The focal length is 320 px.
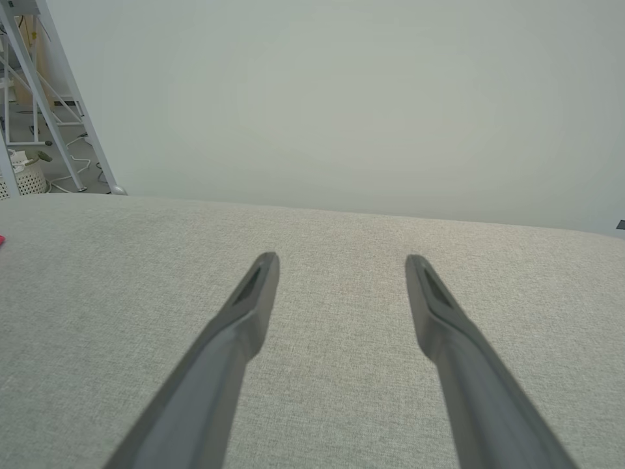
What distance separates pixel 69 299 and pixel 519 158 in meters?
0.676

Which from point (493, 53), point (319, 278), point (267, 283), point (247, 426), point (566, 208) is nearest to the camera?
point (267, 283)

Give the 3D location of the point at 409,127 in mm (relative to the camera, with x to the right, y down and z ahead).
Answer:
(175, -193, 566)

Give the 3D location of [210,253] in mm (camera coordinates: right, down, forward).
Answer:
(-118, 22, 379)

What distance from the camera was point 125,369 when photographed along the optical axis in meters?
0.260

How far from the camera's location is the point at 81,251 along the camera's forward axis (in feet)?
1.300

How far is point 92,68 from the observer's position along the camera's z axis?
0.681m

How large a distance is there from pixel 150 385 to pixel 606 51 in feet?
2.275

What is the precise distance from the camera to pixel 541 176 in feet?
1.802

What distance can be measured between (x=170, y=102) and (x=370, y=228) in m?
0.520

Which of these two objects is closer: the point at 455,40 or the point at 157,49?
the point at 455,40

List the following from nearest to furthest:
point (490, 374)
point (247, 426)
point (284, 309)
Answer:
point (490, 374) → point (247, 426) → point (284, 309)

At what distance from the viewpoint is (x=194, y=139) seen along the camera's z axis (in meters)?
0.710

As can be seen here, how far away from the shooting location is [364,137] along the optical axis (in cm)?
60.0

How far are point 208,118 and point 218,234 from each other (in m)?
0.363

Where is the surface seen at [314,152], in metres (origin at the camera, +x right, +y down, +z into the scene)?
(0.005, -0.166, 0.647)

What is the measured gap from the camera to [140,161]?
31.14 inches

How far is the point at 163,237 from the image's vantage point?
41.4 centimetres

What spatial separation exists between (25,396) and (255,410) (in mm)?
179

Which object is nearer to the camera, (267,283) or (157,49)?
(267,283)

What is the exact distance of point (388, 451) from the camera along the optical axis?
7.92 inches

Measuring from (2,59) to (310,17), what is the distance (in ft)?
7.950

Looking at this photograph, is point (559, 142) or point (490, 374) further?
point (559, 142)
